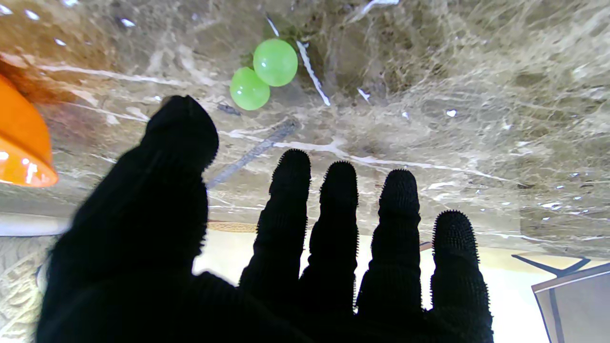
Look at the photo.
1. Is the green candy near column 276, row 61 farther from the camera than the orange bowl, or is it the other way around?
The orange bowl
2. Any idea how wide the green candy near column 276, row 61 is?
Around 1.9 cm
